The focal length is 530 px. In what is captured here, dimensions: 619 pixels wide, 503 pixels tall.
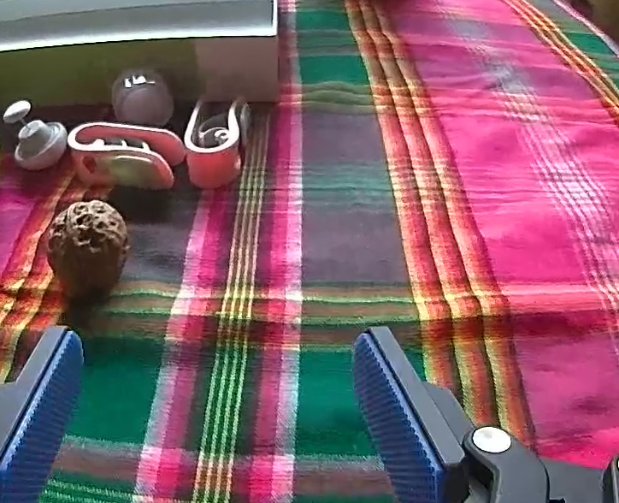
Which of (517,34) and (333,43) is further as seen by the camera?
(517,34)

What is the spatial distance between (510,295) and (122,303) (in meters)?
0.127

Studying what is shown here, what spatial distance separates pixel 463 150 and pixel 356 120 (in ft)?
0.171

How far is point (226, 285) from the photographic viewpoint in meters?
0.169

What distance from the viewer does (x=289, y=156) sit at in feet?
0.720

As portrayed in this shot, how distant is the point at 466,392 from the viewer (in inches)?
5.65

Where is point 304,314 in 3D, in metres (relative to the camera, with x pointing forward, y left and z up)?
(0.161, 0.001, -0.019)

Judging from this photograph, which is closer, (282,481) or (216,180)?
(282,481)

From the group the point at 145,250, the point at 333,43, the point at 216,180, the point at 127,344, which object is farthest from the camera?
the point at 333,43

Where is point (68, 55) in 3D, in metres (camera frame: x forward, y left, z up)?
(0.219, 0.113, 0.093)

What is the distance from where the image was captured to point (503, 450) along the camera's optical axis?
0.079 metres

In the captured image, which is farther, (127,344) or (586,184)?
(586,184)

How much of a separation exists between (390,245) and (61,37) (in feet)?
0.873

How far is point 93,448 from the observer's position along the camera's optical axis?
0.125 metres

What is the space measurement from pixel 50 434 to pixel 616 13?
841 mm

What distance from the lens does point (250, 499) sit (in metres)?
0.120

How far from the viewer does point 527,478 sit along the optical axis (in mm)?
72

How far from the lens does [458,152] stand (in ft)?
0.739

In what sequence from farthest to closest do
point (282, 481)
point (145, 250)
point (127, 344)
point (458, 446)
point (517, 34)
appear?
point (517, 34) > point (145, 250) > point (127, 344) > point (282, 481) > point (458, 446)

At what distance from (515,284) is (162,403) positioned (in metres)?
0.120

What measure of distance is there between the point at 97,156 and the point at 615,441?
0.208 metres

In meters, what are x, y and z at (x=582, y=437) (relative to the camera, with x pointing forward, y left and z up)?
(0.132, -0.081, -0.054)

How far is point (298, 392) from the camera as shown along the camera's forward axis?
0.469 feet
